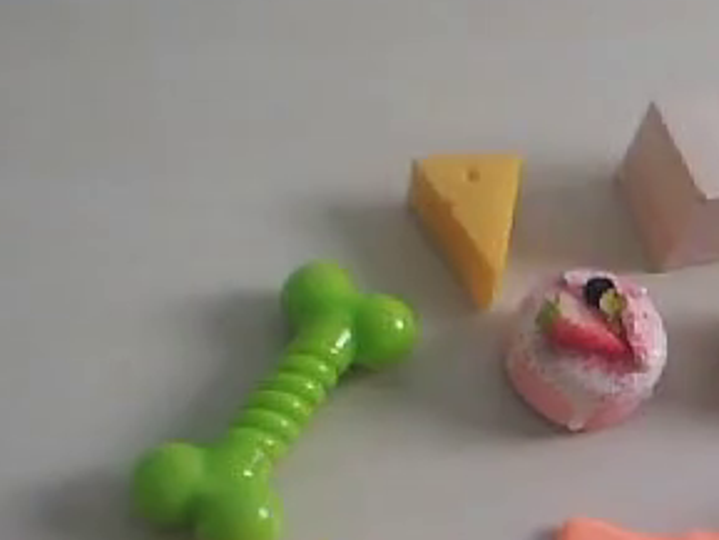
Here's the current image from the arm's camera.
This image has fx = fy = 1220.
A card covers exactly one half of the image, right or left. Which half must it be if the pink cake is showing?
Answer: Left.
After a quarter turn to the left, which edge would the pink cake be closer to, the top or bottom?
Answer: Top.
